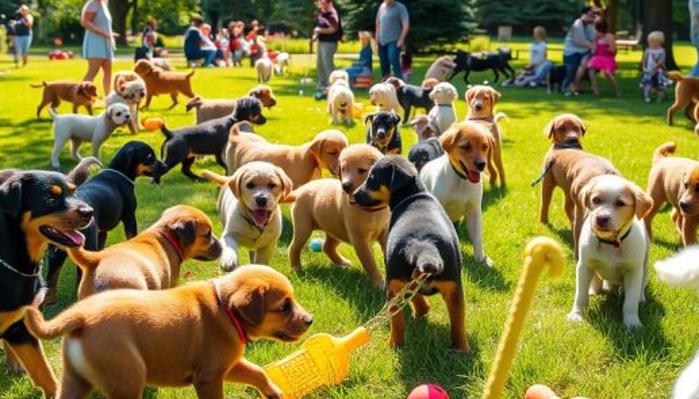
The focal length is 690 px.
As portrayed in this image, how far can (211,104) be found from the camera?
454 inches

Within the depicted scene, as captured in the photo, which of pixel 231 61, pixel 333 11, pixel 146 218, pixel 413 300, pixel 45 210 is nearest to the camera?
pixel 45 210

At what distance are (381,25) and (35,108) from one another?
27.7ft

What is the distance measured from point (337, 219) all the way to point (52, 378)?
2.43 m

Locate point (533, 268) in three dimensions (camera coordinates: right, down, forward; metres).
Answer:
(0.49, 0.18, 1.80)

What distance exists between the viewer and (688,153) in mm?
10163

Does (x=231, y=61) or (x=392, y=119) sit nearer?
(x=392, y=119)

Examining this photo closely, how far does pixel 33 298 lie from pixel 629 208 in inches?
144

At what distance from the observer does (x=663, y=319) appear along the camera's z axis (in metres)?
4.62

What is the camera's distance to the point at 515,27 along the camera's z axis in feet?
226

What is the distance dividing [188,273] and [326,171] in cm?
233

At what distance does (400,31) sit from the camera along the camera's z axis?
17.4 meters

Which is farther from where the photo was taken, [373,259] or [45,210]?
[373,259]

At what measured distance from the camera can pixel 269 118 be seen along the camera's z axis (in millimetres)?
14479

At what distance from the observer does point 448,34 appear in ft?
106

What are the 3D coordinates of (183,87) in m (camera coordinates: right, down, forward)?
(-3.87, -2.66, 16.63)

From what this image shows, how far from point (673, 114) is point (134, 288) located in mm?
12039

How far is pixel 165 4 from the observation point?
57151 mm

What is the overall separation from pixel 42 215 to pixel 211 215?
13.2 feet

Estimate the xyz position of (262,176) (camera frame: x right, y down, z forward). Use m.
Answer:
(-0.68, -0.19, 5.67)

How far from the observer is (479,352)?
431 cm

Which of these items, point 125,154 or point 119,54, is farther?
point 119,54

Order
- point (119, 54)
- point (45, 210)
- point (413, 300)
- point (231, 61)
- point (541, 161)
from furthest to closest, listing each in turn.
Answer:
point (119, 54), point (231, 61), point (541, 161), point (413, 300), point (45, 210)
